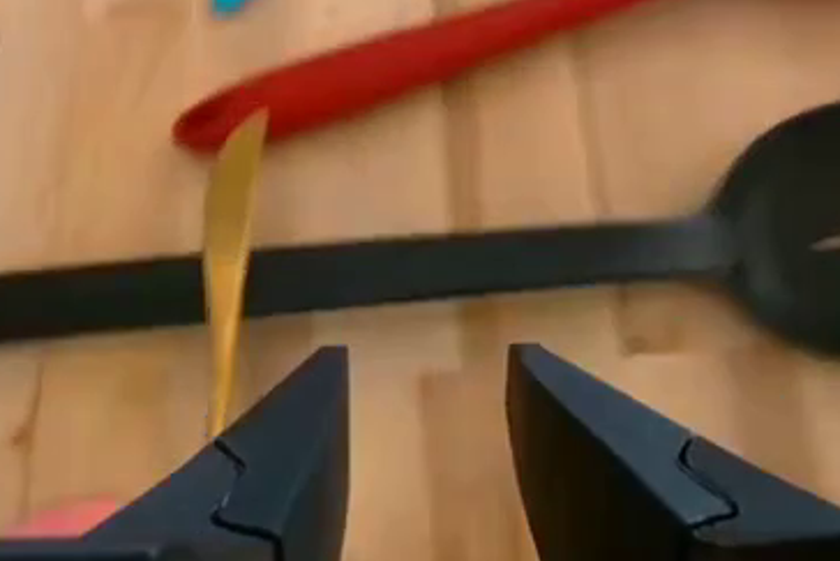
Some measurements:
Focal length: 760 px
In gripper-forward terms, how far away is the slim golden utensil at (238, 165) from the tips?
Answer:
13.3 cm more.
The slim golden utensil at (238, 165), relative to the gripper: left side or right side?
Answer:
It's left for the slim golden utensil at (238, 165).
